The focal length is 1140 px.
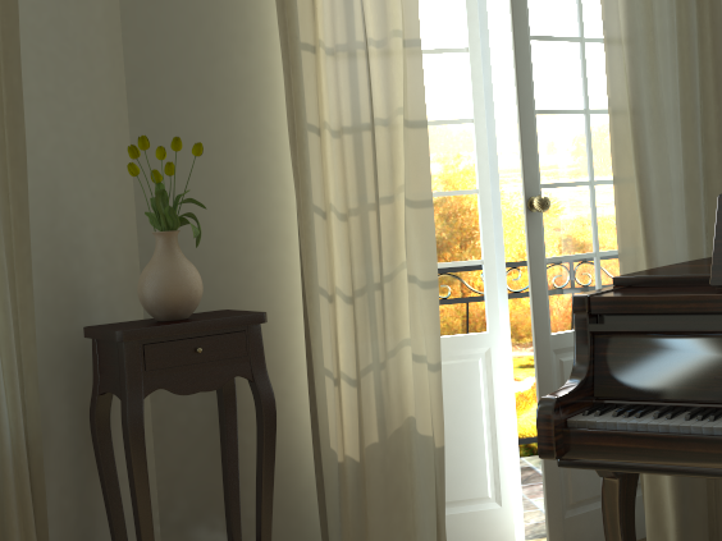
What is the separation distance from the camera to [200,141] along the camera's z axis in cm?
415

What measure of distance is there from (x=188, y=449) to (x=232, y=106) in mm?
1253

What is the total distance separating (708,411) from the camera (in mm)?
2848

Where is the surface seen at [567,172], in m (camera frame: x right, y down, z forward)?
(0.82, -0.39, 4.46)

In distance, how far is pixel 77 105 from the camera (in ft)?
12.9

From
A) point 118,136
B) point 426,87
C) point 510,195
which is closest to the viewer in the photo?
point 118,136

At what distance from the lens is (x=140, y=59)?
4.11 meters

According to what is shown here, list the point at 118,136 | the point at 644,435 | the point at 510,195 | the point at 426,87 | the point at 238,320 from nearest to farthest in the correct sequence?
the point at 644,435, the point at 238,320, the point at 118,136, the point at 426,87, the point at 510,195

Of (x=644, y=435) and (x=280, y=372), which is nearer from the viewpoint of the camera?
(x=644, y=435)

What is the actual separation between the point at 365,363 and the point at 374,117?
887 millimetres

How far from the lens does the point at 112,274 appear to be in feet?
13.2

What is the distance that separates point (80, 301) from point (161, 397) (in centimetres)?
49

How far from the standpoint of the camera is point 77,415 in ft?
12.8

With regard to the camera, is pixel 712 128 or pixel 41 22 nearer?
pixel 41 22

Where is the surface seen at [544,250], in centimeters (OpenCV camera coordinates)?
(71, -8, 437)

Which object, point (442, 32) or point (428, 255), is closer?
point (428, 255)

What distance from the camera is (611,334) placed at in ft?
10.1

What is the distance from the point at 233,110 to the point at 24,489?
150cm

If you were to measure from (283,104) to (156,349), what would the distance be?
3.53 ft

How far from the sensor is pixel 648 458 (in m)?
2.81

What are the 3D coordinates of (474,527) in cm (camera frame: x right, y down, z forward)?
(46, 105, 465)

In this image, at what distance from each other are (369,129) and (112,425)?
4.48 feet

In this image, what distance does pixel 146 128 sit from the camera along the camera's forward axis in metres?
4.12
